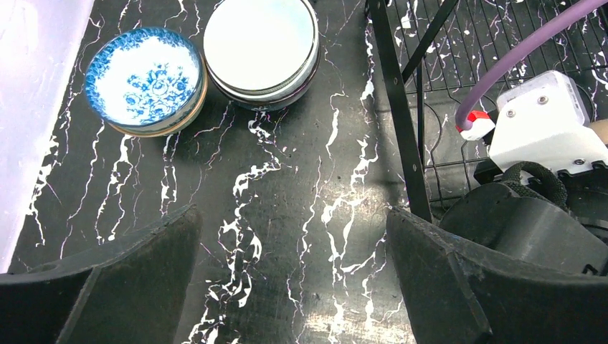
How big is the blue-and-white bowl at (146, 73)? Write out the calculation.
Real size ≈ 12.1 cm
Edges: (85, 82), (207, 82)
Apparent size = 207 - 85 = 122 px
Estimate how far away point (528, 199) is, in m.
0.16
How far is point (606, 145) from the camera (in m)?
0.20
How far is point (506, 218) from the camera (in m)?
0.16
